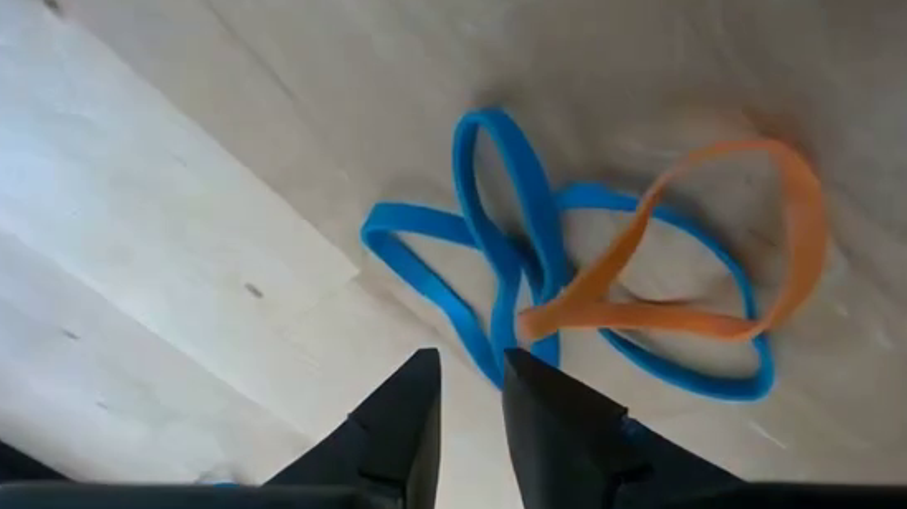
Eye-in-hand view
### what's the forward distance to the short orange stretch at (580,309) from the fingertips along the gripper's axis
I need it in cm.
1.1 cm

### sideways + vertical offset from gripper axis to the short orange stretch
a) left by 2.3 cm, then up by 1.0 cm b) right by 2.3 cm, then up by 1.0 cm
b

